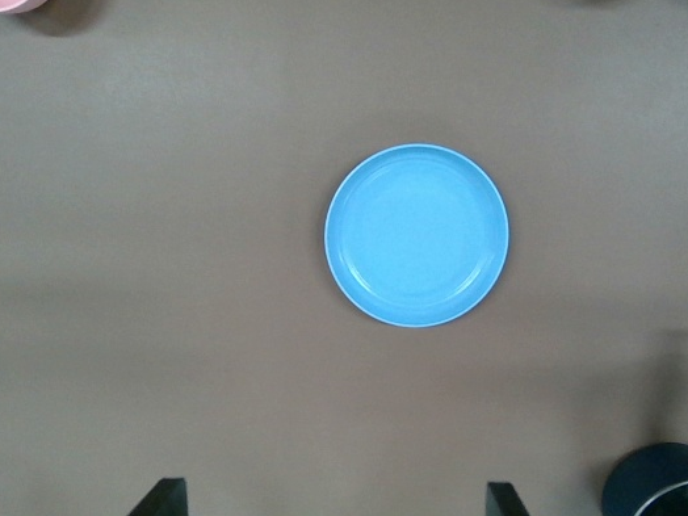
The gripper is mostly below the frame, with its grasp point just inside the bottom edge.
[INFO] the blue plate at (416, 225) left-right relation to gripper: right
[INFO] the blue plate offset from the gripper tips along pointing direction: 40.6cm
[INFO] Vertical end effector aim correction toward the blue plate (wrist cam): up
